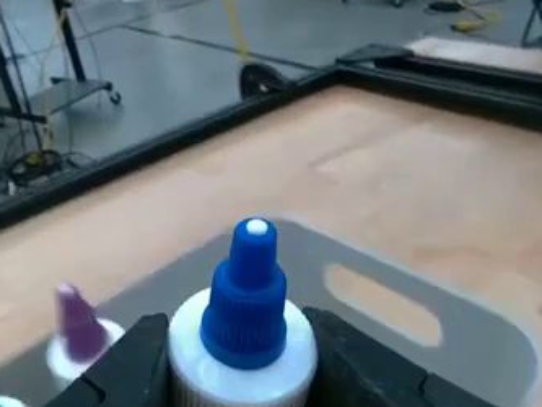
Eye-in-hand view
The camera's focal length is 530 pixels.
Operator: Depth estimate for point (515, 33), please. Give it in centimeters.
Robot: 336.8 centimeters
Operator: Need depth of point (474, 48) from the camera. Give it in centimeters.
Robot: 66.5 centimeters
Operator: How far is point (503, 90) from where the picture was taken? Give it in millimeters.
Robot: 522 millimeters
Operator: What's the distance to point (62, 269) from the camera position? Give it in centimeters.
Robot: 37.2 centimeters
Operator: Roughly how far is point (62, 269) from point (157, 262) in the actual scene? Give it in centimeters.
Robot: 7.3 centimeters
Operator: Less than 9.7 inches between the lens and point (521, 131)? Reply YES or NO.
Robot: NO
